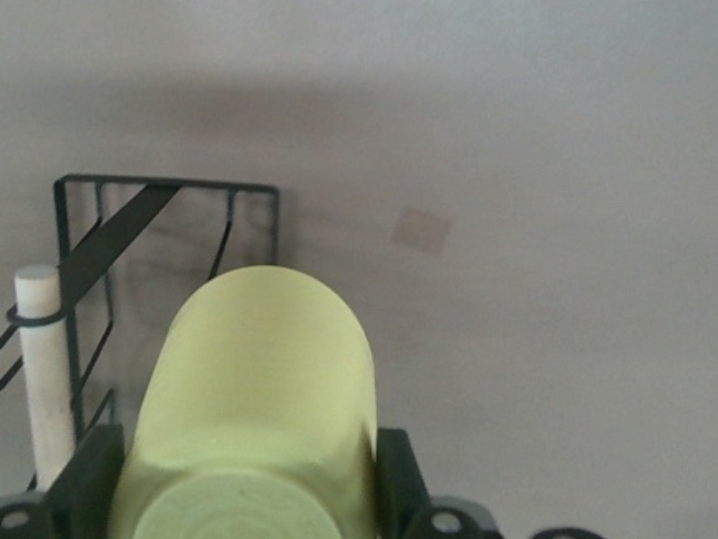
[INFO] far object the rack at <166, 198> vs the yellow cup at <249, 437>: rack
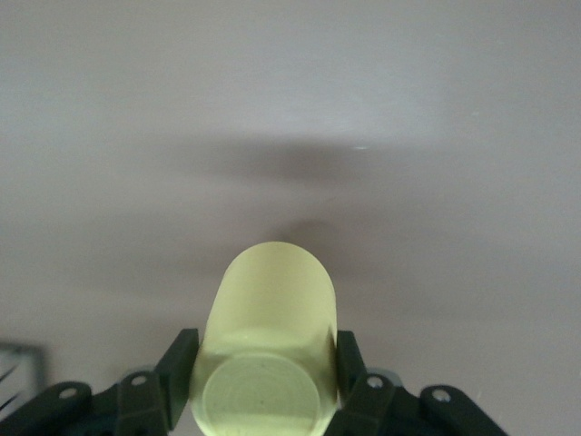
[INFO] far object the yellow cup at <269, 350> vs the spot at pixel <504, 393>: spot at pixel <504, 393>
